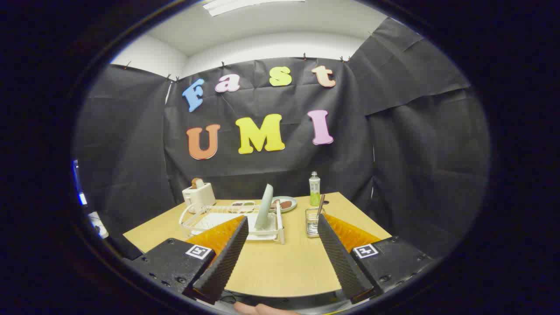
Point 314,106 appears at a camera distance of 39.2 inches.
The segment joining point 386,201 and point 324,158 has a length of 25.2 inches.
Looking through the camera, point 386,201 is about 31.9 inches away.
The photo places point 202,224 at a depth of 19.0 inches.
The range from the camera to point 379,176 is 36.2 inches.
